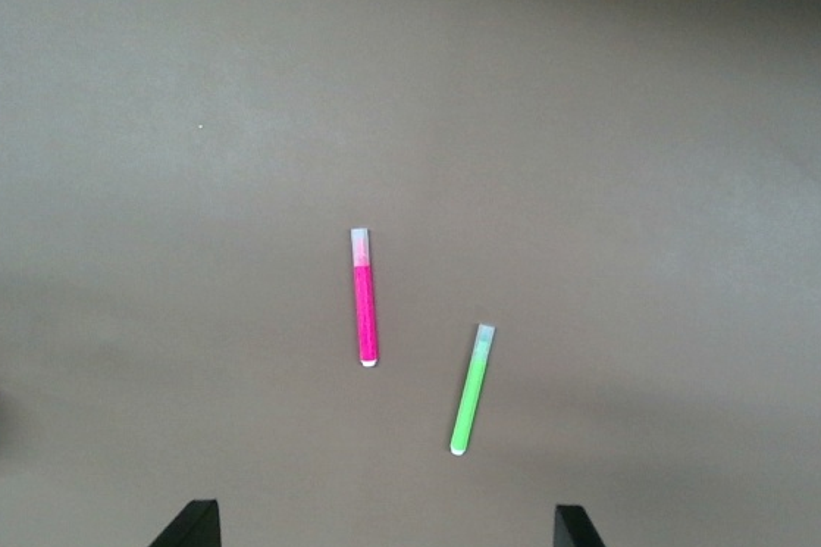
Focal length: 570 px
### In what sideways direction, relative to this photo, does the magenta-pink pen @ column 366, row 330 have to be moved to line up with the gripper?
right

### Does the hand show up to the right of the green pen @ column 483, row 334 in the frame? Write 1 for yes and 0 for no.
0

